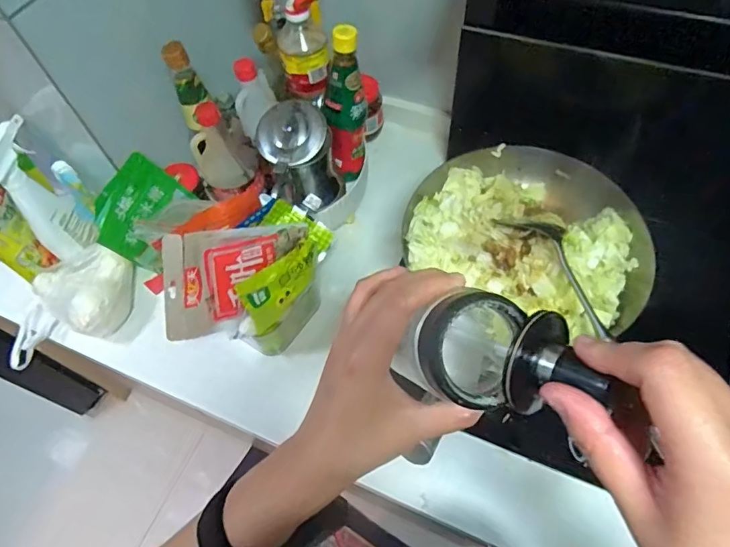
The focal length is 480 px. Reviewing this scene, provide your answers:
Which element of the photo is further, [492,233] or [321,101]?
[321,101]

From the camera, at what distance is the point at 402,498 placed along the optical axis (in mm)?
609

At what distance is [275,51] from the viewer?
72.2 centimetres

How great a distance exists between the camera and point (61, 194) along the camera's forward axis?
76.5 cm

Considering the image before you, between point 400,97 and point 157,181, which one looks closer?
point 157,181

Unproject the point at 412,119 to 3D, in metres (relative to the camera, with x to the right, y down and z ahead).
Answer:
(0.092, -0.298, 0.931)

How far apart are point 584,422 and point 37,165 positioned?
0.84m

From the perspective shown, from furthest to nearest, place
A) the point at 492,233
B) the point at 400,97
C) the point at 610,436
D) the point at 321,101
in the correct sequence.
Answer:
the point at 400,97 > the point at 321,101 > the point at 492,233 > the point at 610,436

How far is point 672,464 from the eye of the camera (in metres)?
0.17

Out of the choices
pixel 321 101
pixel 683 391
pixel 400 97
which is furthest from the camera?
pixel 400 97

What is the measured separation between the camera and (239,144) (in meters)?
0.69

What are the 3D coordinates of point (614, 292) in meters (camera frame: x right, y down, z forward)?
(0.318, 0.024, 0.614)

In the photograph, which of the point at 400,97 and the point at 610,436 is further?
the point at 400,97

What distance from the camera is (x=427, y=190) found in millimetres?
685

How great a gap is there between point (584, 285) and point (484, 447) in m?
0.26

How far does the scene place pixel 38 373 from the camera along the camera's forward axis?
135.2 centimetres

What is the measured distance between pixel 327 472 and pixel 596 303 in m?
0.48

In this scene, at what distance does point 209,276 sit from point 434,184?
333mm

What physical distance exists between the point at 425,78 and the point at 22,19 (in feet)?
2.01

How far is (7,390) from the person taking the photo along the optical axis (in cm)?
192.1

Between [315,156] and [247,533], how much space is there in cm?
50.2

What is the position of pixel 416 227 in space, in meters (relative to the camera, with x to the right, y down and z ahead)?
(0.070, -0.062, 0.647)

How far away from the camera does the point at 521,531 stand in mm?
599
